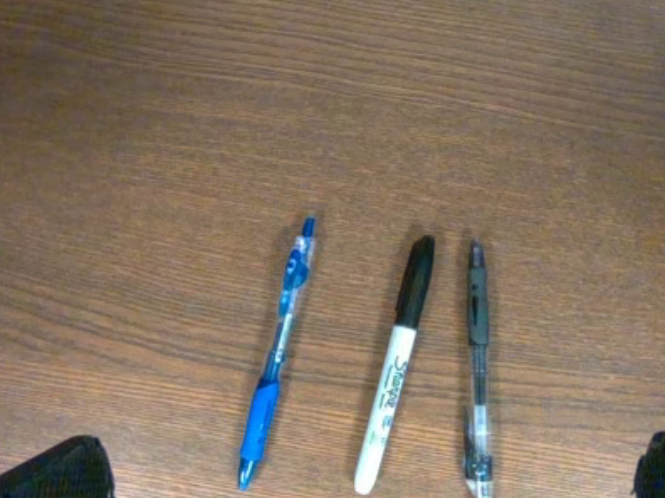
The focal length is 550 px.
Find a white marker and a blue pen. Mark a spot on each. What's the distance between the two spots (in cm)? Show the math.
White marker: pixel (420, 262), depth ≈ 28.8 cm
Blue pen: pixel (298, 270), depth ≈ 28.6 cm
Gap across the image ≈ 6.4 cm
Depth gap = 28.8 - 28.6 = 0.2 cm
Total distance = √(gap across the image² + depth gap²) = √(6.4² + 0.2²) = 6.4 cm
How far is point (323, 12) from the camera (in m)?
0.321
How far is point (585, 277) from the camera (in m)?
0.297
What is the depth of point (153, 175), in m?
0.305
